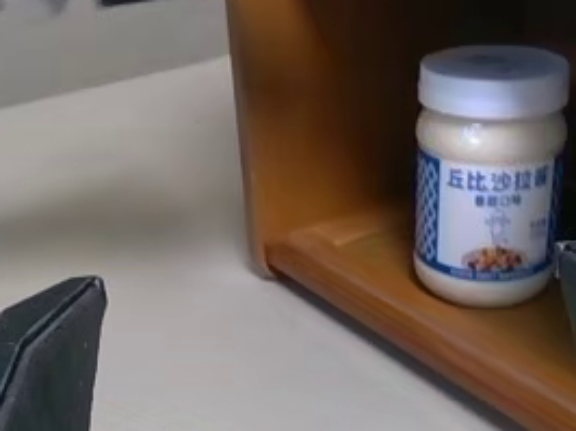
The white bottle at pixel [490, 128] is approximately 5cm in width.
